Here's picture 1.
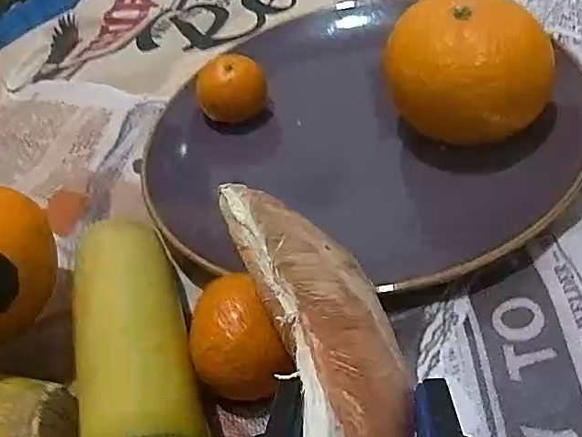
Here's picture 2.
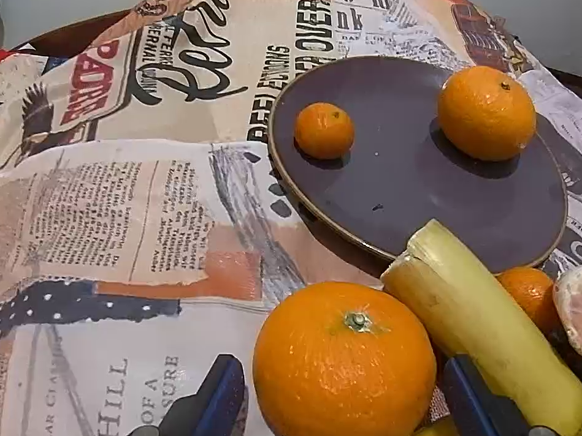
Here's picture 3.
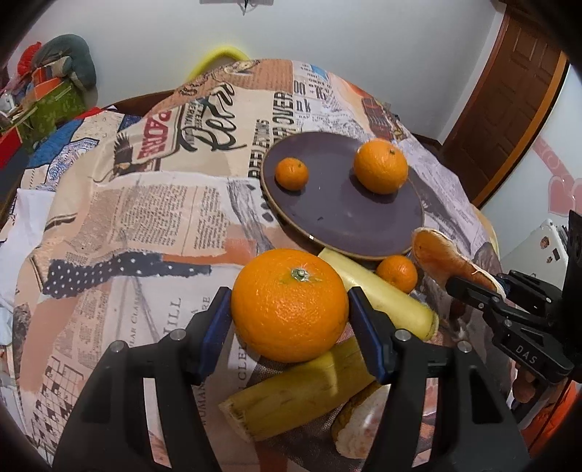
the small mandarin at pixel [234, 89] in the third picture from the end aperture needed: 3 cm
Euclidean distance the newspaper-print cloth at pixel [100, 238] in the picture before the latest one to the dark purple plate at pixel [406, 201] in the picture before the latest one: 16 cm
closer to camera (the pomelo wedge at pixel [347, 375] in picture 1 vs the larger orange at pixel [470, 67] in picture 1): the pomelo wedge
